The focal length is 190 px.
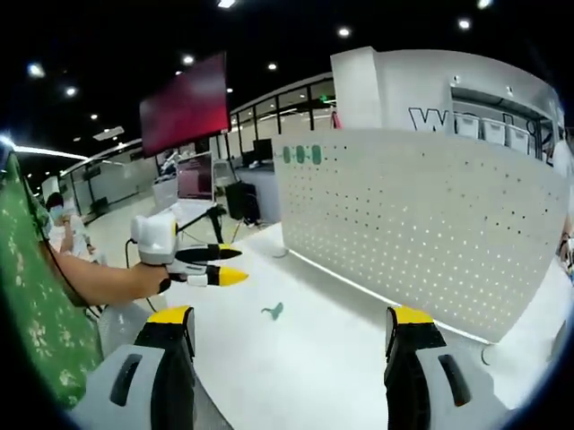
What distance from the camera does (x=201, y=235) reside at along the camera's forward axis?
271.8 centimetres

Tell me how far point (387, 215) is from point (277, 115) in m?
4.697

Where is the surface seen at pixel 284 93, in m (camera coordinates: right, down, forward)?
(-0.128, -3.087, 3.823)

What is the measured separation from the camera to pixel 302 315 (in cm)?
38.3

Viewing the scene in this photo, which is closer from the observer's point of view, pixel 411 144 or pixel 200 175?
pixel 411 144

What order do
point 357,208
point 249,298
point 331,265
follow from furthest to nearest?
point 331,265 > point 249,298 > point 357,208

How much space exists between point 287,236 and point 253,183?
87.14 inches

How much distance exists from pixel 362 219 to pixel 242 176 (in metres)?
2.705

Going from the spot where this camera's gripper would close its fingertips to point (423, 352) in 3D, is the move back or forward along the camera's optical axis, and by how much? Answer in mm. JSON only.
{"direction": "back", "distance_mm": 80}

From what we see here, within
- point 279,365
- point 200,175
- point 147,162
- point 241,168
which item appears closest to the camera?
point 279,365

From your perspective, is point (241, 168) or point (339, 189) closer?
point (339, 189)

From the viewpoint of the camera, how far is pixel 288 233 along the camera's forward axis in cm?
59.8

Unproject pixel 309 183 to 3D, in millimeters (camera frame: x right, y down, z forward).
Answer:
(48, -93, 452)

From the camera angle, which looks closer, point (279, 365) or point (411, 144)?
point (411, 144)

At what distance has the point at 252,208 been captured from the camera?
2.745m

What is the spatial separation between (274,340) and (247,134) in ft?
18.846

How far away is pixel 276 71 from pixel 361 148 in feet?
14.326

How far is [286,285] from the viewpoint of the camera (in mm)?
482

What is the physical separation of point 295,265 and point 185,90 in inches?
32.25

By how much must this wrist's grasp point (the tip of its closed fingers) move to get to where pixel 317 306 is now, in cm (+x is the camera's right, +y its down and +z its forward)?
(5.3, 14.2, 27.5)

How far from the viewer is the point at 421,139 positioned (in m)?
0.225

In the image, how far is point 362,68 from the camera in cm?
182.1

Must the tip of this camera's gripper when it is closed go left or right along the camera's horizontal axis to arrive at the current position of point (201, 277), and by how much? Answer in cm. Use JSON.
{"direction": "left", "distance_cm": 14.5}

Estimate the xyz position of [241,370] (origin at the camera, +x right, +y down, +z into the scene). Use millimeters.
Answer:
(-89, 275, 261)

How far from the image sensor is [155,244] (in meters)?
0.227

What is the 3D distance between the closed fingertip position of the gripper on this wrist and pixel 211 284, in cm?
19.8

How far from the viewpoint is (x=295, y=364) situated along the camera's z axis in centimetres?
27.3
